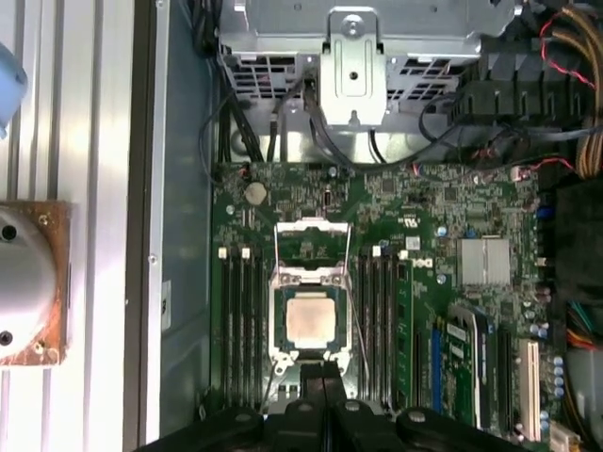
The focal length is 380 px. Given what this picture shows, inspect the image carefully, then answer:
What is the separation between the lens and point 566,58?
26.8cm

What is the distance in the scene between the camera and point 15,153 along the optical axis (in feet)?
1.21

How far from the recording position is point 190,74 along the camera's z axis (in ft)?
0.93

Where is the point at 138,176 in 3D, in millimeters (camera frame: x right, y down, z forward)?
(-85, -28, 195)

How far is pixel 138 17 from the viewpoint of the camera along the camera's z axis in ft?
0.66

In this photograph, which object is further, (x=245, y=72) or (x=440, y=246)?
(x=440, y=246)

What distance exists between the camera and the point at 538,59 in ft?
0.89

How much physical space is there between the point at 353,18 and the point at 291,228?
0.16 meters

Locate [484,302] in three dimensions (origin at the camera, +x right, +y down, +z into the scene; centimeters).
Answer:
(17.1, 6.7, 34.3)

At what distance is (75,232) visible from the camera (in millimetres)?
363

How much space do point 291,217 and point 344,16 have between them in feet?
0.55

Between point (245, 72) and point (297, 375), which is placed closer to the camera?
point (245, 72)

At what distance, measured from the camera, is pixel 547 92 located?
27.8cm

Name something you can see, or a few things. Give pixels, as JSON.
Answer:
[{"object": "thin silvery cpu cover", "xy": [312, 226]}]

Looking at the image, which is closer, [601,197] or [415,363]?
[601,197]

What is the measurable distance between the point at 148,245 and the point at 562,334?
0.35 metres

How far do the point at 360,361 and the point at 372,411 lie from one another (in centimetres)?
24.1

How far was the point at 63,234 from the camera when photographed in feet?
1.17
